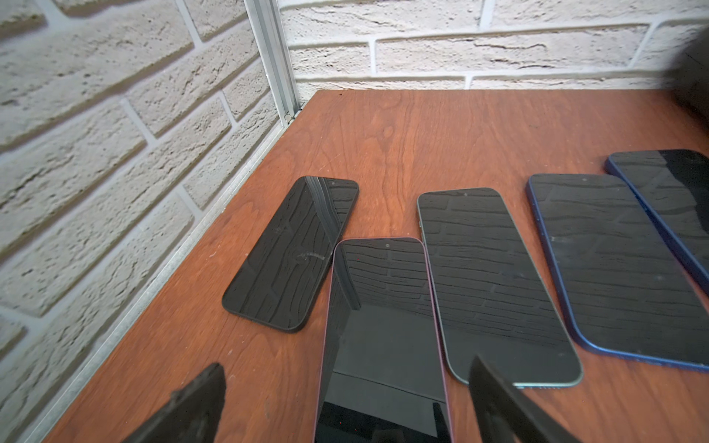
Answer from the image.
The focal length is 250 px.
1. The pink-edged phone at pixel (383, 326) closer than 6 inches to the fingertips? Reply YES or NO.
YES
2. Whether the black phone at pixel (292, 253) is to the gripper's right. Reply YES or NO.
NO
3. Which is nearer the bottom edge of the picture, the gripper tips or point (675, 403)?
point (675, 403)
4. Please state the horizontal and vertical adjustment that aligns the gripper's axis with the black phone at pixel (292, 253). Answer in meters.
0.050 meters to the left, 0.029 meters down
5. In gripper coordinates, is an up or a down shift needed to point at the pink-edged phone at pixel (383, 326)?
down
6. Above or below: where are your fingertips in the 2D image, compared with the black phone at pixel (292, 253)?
below
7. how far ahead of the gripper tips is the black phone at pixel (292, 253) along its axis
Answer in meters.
roughly 0.122 meters
